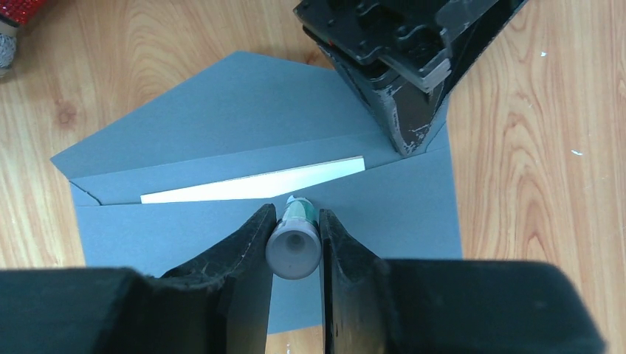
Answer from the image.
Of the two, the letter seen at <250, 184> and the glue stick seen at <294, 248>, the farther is the letter.
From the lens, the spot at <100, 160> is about eighteen centimetres away.
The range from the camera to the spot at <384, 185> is nineteen centimetres.
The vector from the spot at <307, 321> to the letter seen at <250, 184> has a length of nine centimetres.
